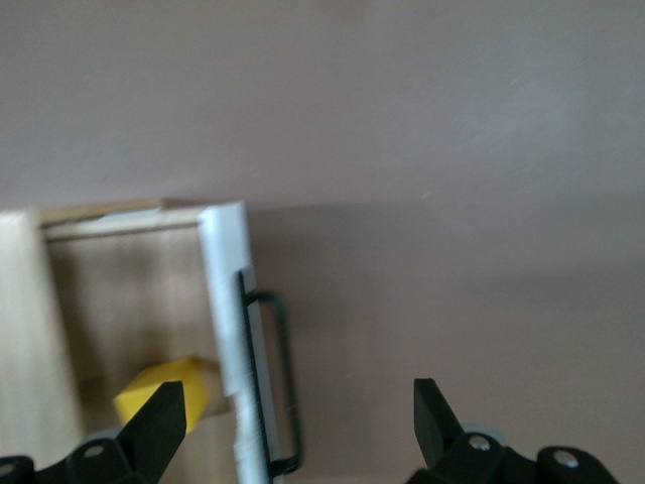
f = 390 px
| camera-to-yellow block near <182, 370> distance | 35.2 centimetres. |
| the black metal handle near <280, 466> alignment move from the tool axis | Left: 2.6 centimetres and down: 15.0 centimetres. |
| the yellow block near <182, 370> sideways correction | Left: 11.6 centimetres. |
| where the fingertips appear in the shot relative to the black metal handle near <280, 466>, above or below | Above. |
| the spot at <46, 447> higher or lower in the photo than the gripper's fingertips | Lower. |
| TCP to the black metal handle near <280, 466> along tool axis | 15.2 centimetres. |
